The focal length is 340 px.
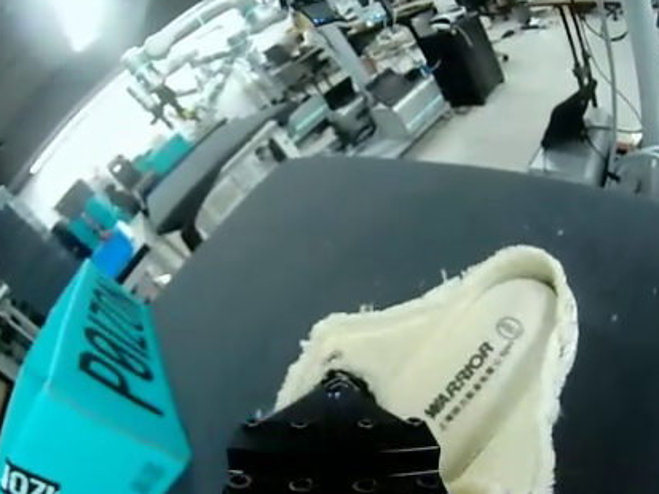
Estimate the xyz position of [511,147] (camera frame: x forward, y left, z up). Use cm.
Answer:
(147.4, -90.9, 51.7)

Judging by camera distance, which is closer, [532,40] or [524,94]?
[524,94]

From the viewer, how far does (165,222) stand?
3.633 feet

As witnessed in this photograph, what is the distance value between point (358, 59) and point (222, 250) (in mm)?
1903

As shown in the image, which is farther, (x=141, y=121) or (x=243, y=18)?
(x=141, y=121)

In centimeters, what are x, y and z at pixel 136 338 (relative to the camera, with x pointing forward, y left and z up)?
(39.9, 26.7, -12.2)

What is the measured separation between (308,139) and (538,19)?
3034mm

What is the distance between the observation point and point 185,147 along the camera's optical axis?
241.8 centimetres

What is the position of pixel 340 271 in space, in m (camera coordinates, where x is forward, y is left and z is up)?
(0.327, -0.011, -0.024)

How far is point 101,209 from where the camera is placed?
1473 mm

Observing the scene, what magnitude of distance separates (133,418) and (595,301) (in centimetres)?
37.4

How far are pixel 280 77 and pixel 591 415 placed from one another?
4012mm

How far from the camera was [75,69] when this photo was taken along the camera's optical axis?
317.6 centimetres

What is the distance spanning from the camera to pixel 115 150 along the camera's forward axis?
397.1 centimetres

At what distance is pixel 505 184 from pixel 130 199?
16.560 ft

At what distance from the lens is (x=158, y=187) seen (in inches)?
75.90

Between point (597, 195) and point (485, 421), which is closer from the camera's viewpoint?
point (485, 421)

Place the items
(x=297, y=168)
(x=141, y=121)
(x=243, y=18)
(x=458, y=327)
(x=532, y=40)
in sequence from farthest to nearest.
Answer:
1. (x=141, y=121)
2. (x=532, y=40)
3. (x=243, y=18)
4. (x=297, y=168)
5. (x=458, y=327)

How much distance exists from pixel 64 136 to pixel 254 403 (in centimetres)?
518.0

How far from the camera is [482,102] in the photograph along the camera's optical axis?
1886mm

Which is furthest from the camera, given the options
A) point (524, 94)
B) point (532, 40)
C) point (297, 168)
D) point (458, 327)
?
point (532, 40)

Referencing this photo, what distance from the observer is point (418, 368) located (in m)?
0.166

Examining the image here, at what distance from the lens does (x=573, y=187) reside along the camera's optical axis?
0.754ft
